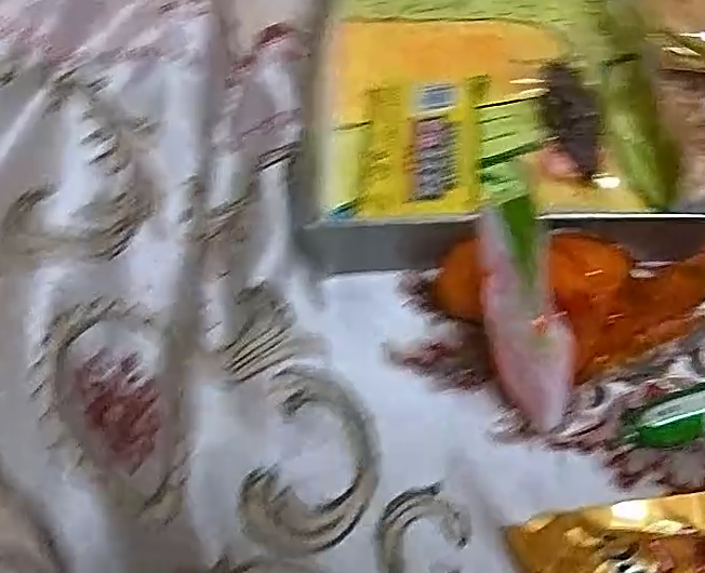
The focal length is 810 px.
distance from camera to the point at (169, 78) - 362 mm
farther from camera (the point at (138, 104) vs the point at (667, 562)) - the point at (138, 104)
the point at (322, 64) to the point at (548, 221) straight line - 150 mm
